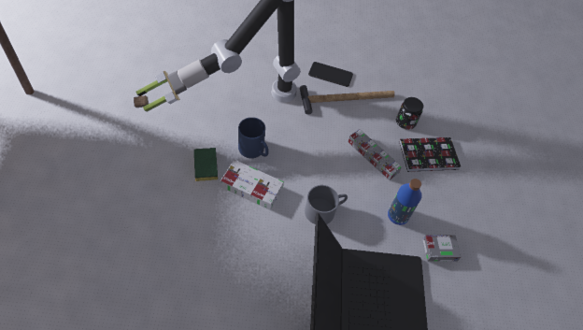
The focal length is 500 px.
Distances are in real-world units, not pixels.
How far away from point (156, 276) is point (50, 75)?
32.68 inches

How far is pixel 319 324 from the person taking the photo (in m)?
1.123

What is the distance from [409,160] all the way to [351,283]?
1.514ft

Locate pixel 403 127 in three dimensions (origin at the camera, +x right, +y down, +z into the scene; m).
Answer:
(0.373, -0.125, 1.666)

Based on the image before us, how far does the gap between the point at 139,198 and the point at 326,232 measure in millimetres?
558

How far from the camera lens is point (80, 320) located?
1.244 metres

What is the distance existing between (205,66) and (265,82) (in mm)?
387

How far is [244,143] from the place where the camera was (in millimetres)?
1500

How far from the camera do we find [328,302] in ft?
3.969

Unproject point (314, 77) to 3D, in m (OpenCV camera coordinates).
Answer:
(0.082, -0.313, 1.769)

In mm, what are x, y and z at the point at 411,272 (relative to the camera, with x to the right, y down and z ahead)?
(328, 293, 1380)

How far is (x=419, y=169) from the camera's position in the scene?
1580mm

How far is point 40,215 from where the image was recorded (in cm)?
138.8

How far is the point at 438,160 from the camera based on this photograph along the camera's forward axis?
159.6 cm

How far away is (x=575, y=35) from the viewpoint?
2031mm

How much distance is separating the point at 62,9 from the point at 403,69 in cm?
130.0

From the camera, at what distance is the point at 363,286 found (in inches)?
52.94
